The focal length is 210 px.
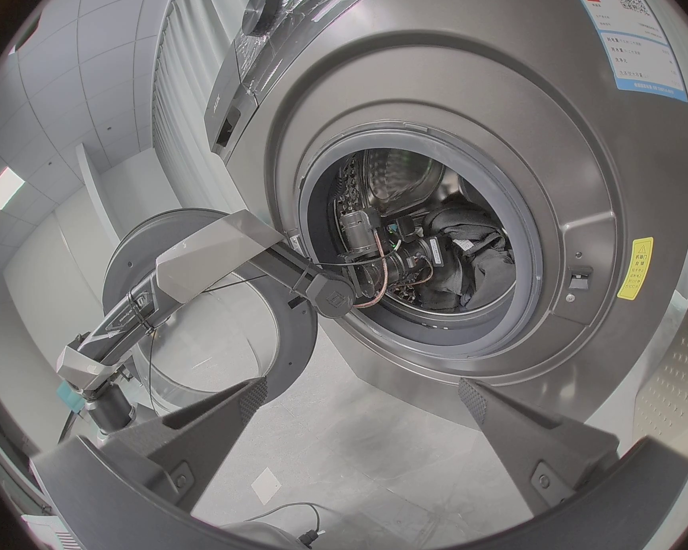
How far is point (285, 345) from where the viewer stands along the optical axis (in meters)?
0.402

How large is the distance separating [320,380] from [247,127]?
78.8cm

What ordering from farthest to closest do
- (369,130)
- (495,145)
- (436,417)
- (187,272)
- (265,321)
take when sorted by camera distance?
1. (436,417)
2. (265,321)
3. (187,272)
4. (369,130)
5. (495,145)

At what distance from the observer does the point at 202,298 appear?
1.119 ft

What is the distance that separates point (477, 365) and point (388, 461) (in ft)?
1.262

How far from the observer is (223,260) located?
21.3 cm

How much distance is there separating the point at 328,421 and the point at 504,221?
27.50 inches

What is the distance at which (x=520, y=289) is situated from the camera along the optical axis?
0.148 m

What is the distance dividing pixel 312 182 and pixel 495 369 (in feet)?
1.130

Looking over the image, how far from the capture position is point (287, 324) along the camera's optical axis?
391mm

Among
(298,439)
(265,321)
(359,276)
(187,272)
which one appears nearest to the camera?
(187,272)

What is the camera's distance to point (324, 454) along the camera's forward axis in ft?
1.574

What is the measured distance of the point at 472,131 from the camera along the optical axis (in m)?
0.110

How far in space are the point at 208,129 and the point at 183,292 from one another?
319 millimetres

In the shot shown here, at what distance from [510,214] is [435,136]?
81mm

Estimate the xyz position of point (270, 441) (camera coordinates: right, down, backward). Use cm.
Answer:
(-26.4, 57.2, -57.6)

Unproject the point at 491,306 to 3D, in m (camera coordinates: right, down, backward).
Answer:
(0.213, 0.047, -0.257)

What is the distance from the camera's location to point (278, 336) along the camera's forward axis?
0.394m

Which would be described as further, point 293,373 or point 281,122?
point 293,373

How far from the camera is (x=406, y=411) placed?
501mm

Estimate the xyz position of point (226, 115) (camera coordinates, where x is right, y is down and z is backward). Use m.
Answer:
(-0.180, -0.239, -0.240)

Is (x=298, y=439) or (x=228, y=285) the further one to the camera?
(x=298, y=439)

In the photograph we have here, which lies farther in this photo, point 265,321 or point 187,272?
point 265,321
